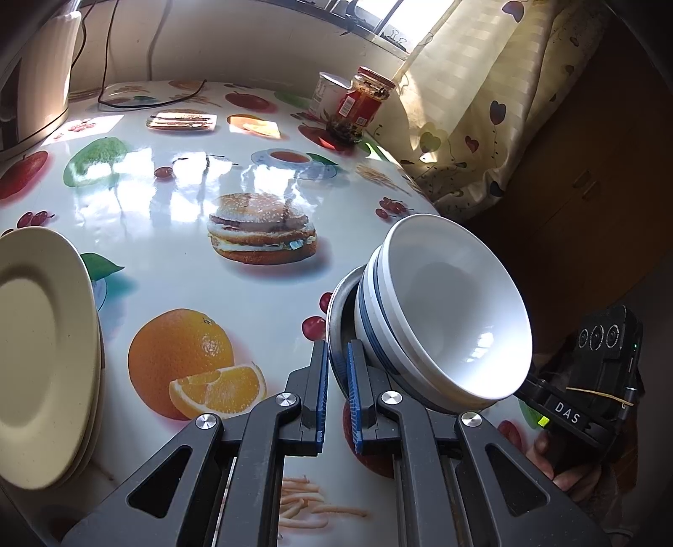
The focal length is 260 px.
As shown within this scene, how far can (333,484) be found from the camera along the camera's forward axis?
118mm

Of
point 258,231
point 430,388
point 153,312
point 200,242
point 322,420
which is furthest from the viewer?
point 258,231

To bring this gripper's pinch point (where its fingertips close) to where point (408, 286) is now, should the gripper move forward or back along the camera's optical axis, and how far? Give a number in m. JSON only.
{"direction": "forward", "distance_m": 0.024}

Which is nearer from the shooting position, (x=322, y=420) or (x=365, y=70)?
(x=322, y=420)

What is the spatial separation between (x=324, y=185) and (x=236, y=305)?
0.182m

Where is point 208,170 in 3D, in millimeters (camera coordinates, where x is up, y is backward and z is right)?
(108, -211, -121)

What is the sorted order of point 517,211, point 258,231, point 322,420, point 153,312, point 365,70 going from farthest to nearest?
point 517,211
point 365,70
point 258,231
point 153,312
point 322,420

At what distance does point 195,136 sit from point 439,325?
1.019 ft

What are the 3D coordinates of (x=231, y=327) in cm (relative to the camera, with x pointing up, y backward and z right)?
(-2.7, -14.6, -6.3)

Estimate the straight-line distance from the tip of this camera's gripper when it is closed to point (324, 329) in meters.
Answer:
0.047

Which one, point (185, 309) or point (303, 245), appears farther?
point (303, 245)

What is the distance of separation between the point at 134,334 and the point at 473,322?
0.695 feet

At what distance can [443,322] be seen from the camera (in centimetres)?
15.9

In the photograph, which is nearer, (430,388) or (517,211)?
(430,388)

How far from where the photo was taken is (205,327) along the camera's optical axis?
5.44 inches

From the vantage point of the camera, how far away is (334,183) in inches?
11.51

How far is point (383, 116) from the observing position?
507 millimetres

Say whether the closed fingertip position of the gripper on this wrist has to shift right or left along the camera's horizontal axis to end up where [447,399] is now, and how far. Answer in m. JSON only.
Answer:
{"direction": "right", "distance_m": 0.047}

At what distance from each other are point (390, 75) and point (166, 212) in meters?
0.659

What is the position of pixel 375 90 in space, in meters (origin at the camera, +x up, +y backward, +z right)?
(0.289, -0.308, 0.062)

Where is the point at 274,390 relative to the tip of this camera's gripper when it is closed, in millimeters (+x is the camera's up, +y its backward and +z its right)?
(-27, -7, -35)

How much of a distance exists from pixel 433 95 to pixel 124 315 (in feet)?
2.097

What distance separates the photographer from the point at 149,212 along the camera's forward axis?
0.516 feet

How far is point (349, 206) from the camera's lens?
278 millimetres

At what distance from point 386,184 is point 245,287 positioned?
0.924 ft

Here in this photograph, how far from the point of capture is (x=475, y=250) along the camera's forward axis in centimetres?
15.3

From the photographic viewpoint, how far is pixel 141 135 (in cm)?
19.4
